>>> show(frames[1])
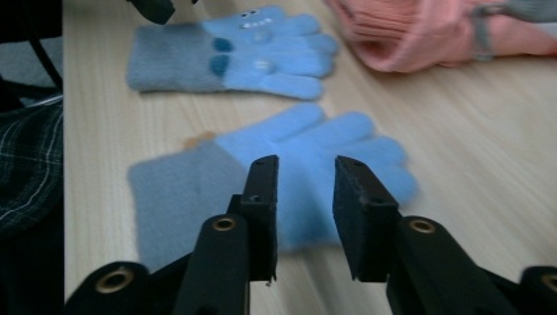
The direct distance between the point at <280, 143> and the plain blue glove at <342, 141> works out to 3.2 centimetres.
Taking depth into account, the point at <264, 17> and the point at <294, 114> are 9.0 centimetres apart.
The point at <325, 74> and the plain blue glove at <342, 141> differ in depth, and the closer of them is the plain blue glove at <342, 141>.
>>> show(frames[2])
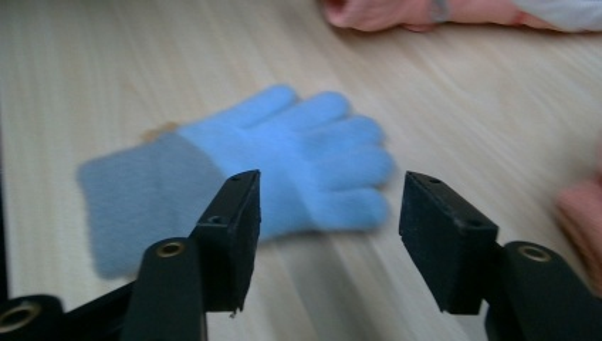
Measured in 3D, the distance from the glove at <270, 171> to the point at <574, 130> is 14.6 centimetres.
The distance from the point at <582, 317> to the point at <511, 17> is 17.2 centimetres.
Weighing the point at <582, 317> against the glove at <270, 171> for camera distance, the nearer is the point at <582, 317>.
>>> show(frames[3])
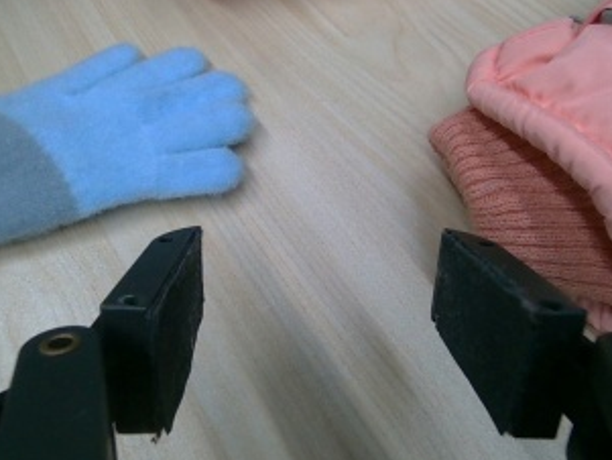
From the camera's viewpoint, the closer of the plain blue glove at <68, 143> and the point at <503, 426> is the point at <503, 426>.
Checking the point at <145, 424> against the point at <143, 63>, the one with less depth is the point at <145, 424>.
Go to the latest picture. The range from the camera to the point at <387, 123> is 16.8 centimetres.
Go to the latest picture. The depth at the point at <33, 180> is 13.7 centimetres.
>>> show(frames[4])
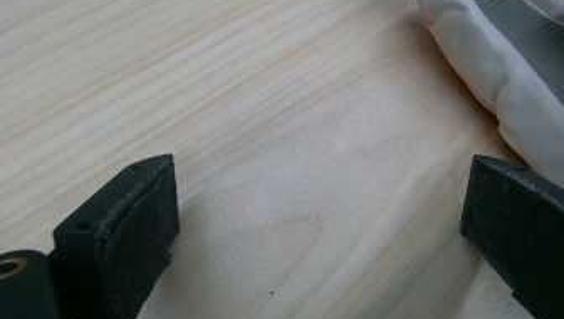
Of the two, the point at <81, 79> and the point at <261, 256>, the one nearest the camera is the point at <261, 256>.
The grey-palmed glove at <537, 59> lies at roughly 8.7 centimetres from the camera.
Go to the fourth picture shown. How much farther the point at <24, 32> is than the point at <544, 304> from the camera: 7.3 centimetres.
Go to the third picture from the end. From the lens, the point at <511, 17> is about 16.5 centimetres away.
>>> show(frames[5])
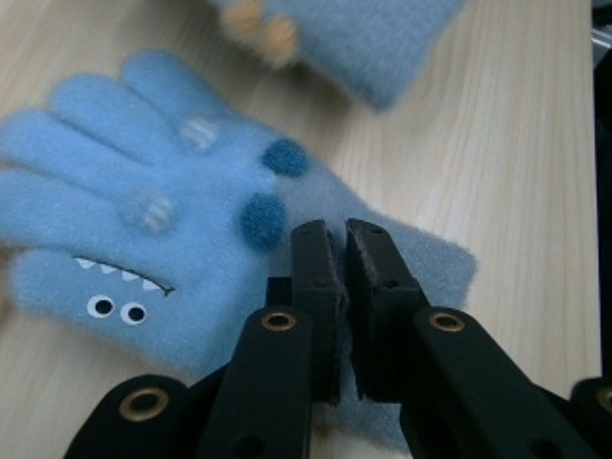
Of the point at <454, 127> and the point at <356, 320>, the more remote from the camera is the point at <454, 127>.
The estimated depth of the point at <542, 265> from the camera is 13.6 centimetres.
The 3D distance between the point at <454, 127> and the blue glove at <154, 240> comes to 11.2 centimetres.
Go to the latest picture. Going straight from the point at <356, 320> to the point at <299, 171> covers 3.8 centimetres.
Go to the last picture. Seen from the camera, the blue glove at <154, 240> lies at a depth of 9.1 centimetres.
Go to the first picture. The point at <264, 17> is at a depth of 20.3 centimetres.
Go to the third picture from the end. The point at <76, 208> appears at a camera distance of 13.8 centimetres.
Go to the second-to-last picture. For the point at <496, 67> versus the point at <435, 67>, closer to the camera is the point at <496, 67>.
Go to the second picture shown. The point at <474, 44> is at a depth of 17.5 centimetres.
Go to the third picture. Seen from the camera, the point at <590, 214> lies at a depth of 11.4 centimetres.
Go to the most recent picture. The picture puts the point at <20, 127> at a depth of 9.5 centimetres.
